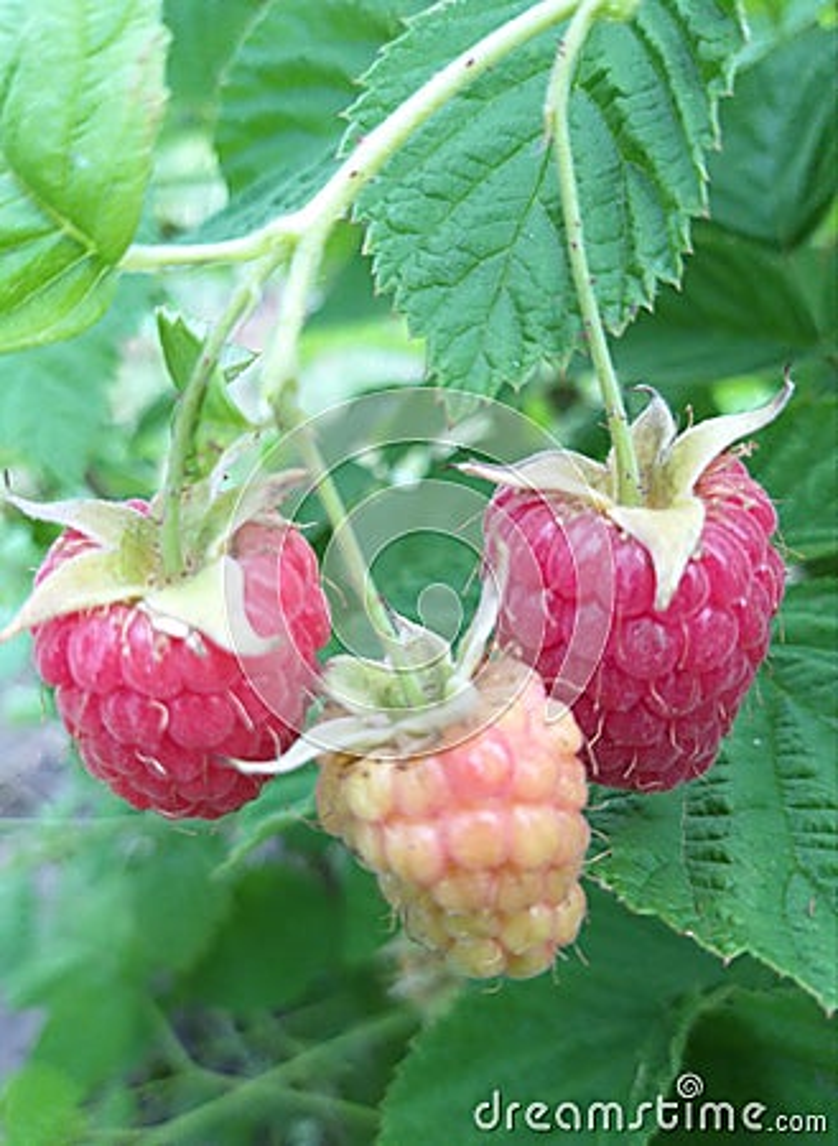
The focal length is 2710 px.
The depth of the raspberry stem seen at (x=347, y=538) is 16.5 centimetres.
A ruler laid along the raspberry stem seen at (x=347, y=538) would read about 2.5 centimetres.
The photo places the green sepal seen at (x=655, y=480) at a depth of 18.8 centimetres.
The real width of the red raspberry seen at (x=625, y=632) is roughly 2.0 centimetres.
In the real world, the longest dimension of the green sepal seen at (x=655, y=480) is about 2.2 centimetres.
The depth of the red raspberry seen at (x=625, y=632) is 18.1 centimetres.
